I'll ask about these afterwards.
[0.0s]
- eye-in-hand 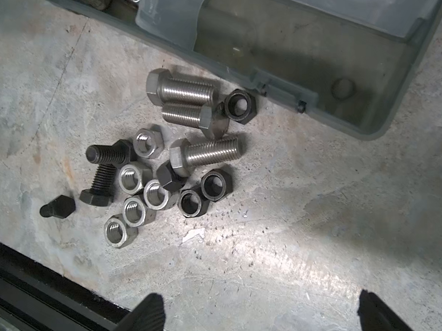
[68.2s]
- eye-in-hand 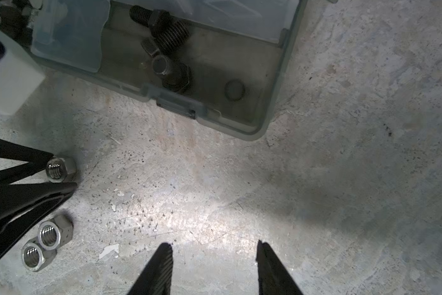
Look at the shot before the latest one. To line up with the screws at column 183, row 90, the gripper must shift left.
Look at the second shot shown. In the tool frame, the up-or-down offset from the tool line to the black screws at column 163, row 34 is 7.7 centimetres up.
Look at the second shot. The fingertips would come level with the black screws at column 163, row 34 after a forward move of 10.8 centimetres.
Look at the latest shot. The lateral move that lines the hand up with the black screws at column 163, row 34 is 3.3 centimetres left.
